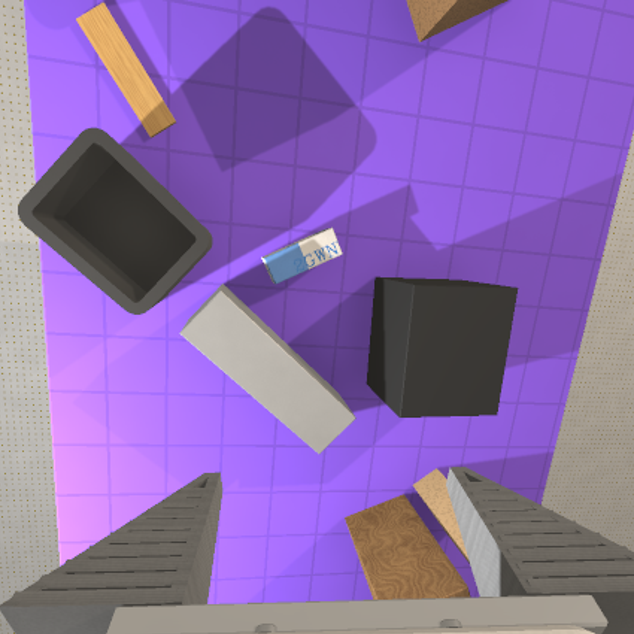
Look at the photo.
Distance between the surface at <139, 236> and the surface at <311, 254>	5.5 inches
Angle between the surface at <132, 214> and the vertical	90 degrees
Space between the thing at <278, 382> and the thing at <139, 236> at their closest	1.0 inches
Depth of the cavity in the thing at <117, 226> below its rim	2.2 inches
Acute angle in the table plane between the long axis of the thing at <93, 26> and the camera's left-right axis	60 degrees
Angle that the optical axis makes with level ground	76 degrees
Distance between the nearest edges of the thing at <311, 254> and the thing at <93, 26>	4.8 inches
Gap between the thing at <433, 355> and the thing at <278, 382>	1.2 inches
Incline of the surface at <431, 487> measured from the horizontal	90 degrees
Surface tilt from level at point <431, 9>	90 degrees
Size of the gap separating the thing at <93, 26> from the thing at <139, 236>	0.8 inches
